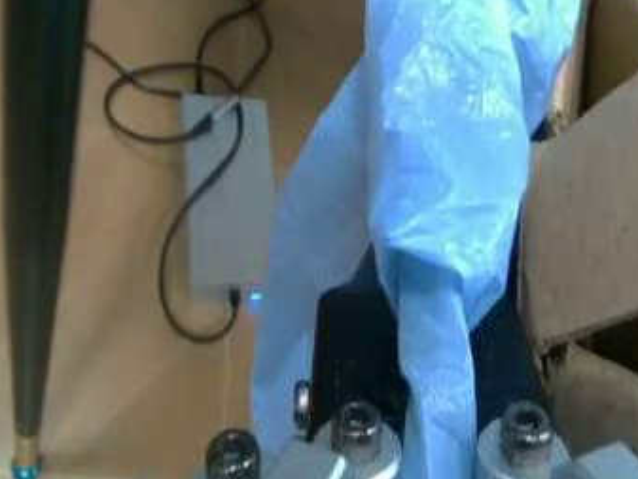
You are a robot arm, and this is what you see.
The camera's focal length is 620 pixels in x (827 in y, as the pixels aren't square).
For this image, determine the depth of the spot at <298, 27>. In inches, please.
46.1 in
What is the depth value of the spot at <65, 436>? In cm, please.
78.4 cm
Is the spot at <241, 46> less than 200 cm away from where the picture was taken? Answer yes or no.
yes
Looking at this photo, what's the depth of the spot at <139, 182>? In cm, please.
95.2 cm
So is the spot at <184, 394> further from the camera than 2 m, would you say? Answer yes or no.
no
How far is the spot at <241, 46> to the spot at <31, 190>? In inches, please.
28.1 in
